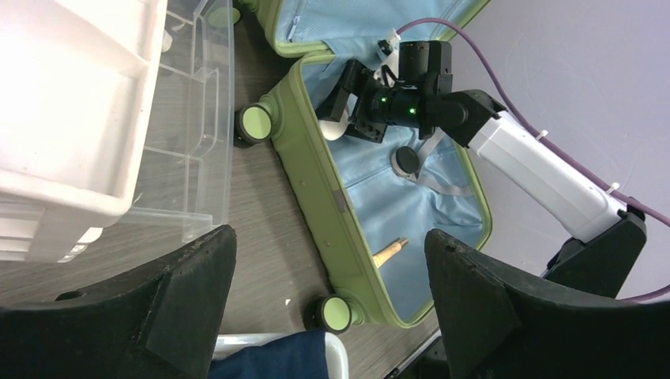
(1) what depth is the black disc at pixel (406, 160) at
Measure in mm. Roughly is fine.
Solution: The depth is 735 millimeters.
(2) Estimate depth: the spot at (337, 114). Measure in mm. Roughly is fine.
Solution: The spot at (337, 114) sits about 550 millimeters away.
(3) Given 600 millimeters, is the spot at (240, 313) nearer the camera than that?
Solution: yes
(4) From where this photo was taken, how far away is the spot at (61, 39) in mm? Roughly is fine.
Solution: Somewhere near 187 millimeters.
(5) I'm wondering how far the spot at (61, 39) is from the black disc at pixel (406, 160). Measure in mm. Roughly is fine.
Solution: I get 627 millimeters.
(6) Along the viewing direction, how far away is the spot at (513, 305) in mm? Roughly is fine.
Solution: It's about 75 millimeters away.
